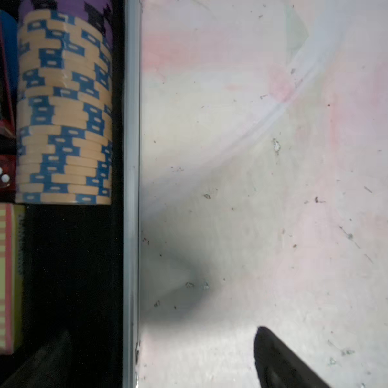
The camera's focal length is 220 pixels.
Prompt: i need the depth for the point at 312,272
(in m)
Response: about 0.128 m

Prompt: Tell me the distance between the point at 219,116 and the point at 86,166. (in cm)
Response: about 7.7 cm

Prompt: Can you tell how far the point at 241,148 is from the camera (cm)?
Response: about 12.6 cm

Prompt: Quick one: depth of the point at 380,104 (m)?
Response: about 0.137 m

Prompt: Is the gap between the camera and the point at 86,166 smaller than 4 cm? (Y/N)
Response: N

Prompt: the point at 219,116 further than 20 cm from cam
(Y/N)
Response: N

